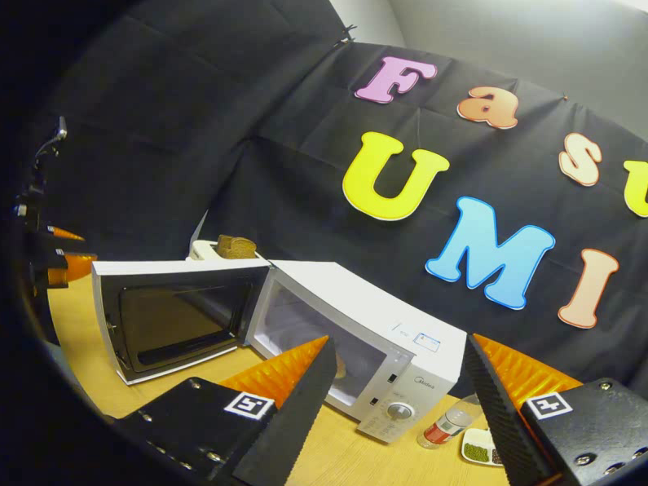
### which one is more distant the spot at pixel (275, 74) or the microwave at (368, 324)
The spot at pixel (275, 74)

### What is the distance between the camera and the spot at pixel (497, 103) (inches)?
26.4 in

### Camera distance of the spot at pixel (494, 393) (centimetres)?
7.4 cm

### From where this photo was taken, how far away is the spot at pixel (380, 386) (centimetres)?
36.3 cm

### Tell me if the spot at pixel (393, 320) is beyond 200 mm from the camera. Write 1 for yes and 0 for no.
1

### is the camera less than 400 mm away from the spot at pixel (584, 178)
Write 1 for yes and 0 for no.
0

